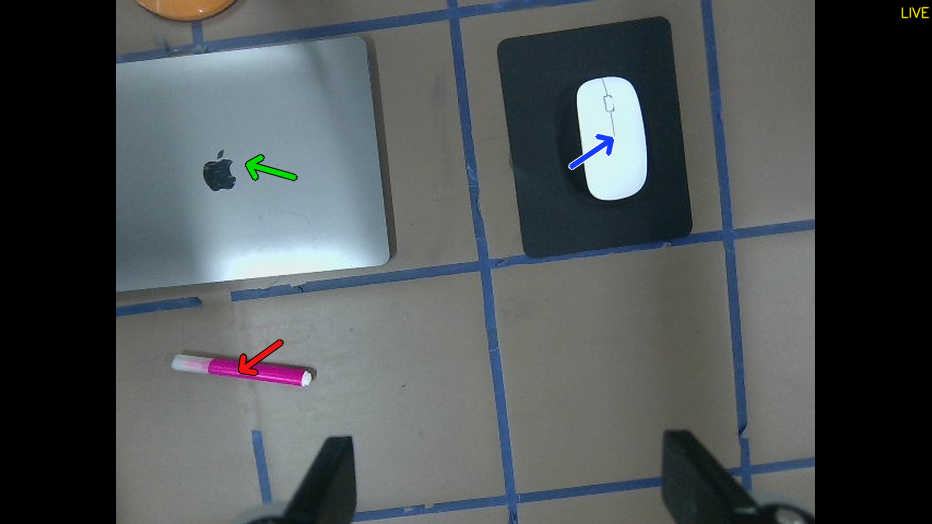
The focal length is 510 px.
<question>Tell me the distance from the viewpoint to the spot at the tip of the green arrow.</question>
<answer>0.485 metres, roughly.</answer>
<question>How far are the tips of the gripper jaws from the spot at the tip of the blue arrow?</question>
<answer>I estimate 0.367 metres.</answer>
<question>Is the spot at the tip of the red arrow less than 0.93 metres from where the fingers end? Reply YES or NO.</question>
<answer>YES</answer>
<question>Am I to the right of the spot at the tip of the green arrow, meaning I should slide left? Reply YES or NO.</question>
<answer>YES</answer>
